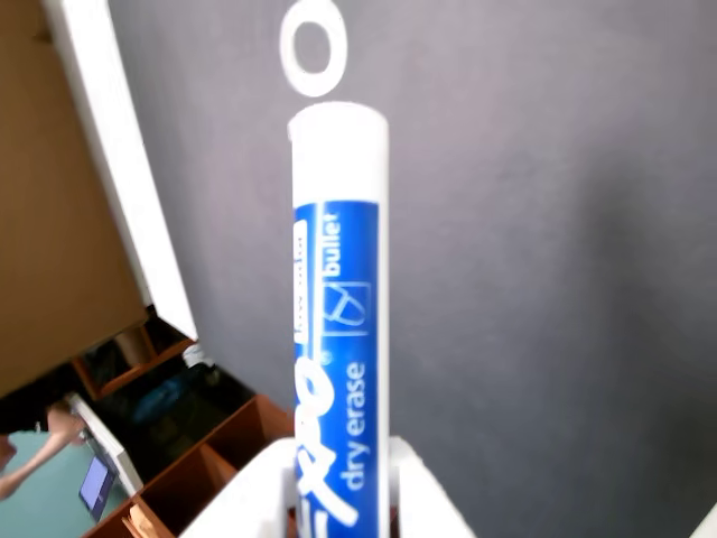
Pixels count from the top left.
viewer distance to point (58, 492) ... 1829 mm
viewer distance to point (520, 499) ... 207 mm
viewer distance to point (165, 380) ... 1738 mm
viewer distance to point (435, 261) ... 181 mm
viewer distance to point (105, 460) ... 1585 mm
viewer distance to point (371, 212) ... 82 mm
